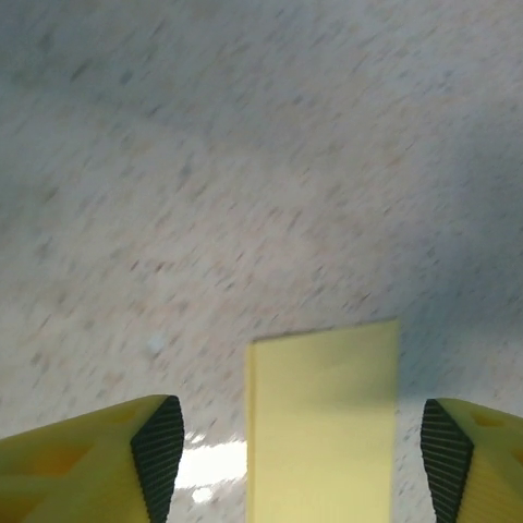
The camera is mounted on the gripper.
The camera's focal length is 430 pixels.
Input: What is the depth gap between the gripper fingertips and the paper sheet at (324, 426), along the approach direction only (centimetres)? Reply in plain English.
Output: The paper sheet at (324, 426) lies ahead of the gripper tips, along the gripper axis, by 9.1 centimetres.
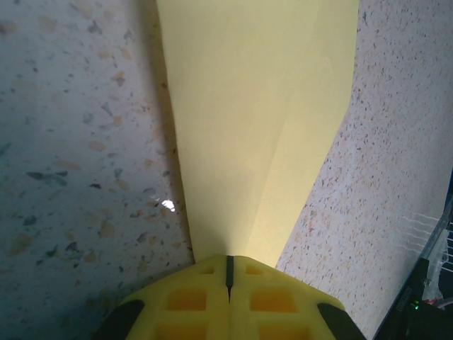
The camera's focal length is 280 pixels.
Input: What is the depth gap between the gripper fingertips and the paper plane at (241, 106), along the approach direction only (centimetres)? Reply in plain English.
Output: The paper plane at (241, 106) lies ahead of the gripper tips, along the gripper axis, by 1.7 centimetres.
